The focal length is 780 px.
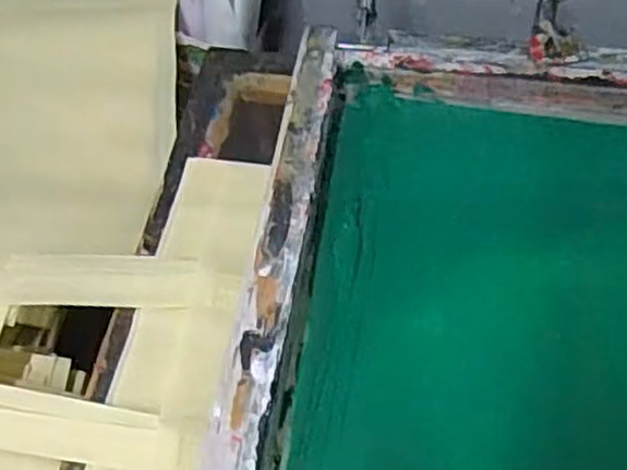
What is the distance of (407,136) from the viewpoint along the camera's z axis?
54.4cm

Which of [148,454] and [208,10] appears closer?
[148,454]

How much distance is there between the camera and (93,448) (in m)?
0.45

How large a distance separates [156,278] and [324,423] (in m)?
0.15

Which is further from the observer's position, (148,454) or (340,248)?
(340,248)

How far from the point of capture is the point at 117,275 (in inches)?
20.14

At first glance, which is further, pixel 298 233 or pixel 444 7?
pixel 444 7

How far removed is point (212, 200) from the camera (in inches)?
21.03

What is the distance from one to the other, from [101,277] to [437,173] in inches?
9.18

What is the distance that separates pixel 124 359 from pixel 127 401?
3.0 cm

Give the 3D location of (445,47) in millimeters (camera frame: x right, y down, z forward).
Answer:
(91, -128, 536)

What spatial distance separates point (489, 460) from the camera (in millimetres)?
406

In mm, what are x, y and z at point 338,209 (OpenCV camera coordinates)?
(16, -16, 503)

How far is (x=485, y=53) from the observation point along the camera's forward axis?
53.2 cm

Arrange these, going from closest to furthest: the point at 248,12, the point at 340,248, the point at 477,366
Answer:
the point at 477,366 < the point at 340,248 < the point at 248,12

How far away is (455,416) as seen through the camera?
0.42 meters

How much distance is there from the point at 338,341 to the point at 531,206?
15.9cm

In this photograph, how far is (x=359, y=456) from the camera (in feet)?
1.36

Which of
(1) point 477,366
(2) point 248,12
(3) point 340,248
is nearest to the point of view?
(1) point 477,366

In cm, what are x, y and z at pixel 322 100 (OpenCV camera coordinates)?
(0.6, -8.7, 51.0)

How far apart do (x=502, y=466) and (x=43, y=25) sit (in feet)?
1.81

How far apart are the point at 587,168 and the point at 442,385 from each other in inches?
7.35

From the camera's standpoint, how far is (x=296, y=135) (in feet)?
1.63
